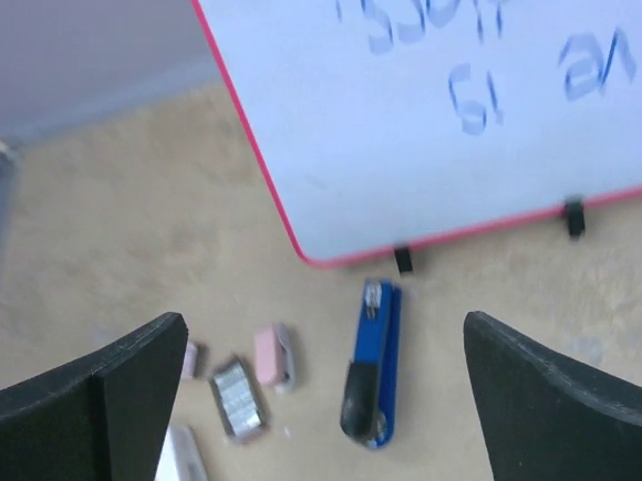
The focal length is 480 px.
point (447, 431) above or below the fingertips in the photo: below
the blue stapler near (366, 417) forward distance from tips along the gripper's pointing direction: 7 cm
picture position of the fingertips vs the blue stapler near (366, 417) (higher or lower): higher
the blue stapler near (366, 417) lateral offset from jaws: 3 cm to the right
